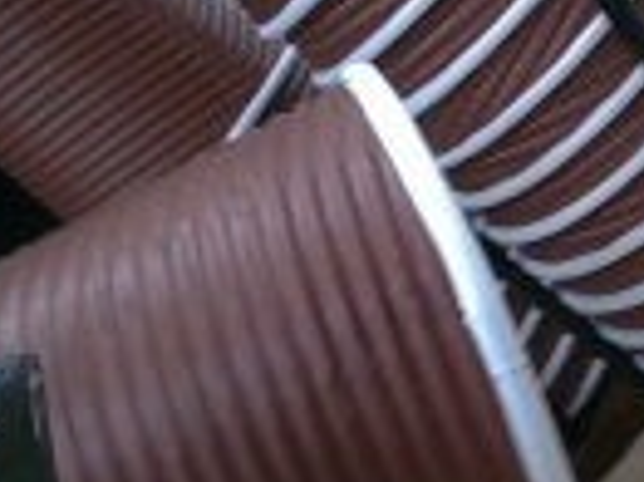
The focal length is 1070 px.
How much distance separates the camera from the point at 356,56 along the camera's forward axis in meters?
0.230

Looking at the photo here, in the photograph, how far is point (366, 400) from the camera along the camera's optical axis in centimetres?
12.3

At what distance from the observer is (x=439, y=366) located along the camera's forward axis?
0.120 metres

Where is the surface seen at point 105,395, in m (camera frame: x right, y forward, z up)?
(-0.025, 0.133, -0.019)

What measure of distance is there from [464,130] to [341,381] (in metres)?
0.119

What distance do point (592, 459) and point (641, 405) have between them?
25mm

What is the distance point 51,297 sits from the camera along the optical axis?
0.471ft

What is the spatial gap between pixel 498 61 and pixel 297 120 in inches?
3.41

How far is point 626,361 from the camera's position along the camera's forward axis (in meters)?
0.274

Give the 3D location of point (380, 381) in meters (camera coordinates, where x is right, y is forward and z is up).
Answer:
(0.007, 0.122, -0.016)

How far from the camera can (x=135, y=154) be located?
0.956ft

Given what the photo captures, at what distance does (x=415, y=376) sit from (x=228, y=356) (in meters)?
0.022

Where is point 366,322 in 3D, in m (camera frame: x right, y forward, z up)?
(0.005, 0.123, -0.009)

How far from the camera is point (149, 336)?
13.3 centimetres

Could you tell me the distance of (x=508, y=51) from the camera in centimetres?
21.9

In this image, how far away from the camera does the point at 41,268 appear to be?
0.491 ft
